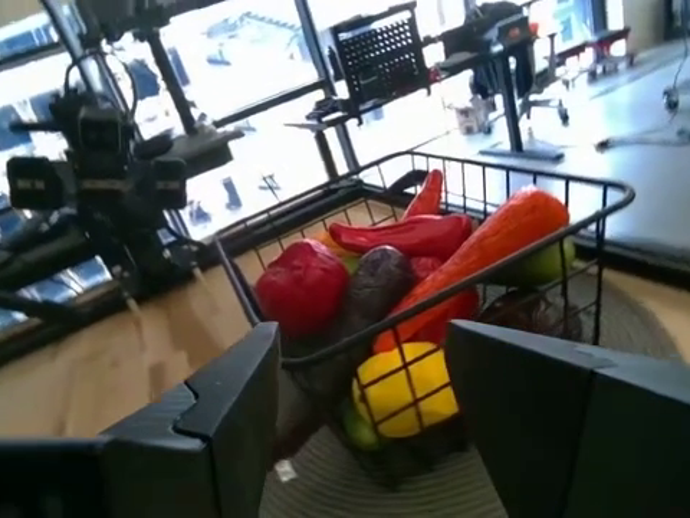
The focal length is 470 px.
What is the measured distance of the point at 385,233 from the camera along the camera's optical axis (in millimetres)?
367

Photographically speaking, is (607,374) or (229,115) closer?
(607,374)

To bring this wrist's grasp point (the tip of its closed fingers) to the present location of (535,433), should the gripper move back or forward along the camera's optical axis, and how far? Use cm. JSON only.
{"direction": "back", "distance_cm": 3.7}

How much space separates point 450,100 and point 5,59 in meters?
3.527

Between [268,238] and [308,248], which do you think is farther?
[268,238]

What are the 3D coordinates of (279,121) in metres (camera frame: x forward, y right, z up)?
(3.487, -0.496, 1.033)

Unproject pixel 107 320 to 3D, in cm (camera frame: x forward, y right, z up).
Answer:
(67.2, -35.4, -9.1)

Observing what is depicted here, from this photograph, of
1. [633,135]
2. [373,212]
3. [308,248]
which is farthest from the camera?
[633,135]

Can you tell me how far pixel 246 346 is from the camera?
0.284ft

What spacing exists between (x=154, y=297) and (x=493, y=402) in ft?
2.269

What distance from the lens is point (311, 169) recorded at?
3680mm

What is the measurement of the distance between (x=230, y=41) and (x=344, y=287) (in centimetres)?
339.3

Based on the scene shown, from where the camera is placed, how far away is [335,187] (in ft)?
2.794

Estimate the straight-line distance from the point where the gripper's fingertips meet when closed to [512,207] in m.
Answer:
0.218

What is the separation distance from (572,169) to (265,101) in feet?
7.109

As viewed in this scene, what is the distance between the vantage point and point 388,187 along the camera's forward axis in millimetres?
739

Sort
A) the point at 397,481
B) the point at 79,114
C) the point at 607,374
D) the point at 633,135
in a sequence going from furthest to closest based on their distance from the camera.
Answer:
the point at 633,135
the point at 79,114
the point at 397,481
the point at 607,374

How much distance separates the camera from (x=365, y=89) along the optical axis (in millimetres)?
2762

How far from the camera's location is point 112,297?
2.283 feet

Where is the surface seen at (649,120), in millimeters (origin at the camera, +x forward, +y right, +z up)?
(3516, 2233, 1022)

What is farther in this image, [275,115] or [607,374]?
[275,115]

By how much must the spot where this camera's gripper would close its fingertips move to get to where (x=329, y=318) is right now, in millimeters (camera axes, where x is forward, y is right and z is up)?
(204, -16, -21)

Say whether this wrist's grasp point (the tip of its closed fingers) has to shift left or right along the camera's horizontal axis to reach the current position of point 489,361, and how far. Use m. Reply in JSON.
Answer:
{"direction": "right", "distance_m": 0.021}

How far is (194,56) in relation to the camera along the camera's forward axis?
127.55 inches

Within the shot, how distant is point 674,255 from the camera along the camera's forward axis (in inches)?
15.15

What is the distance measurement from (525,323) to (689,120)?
3.788 m

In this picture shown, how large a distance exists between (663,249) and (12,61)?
12.372 feet
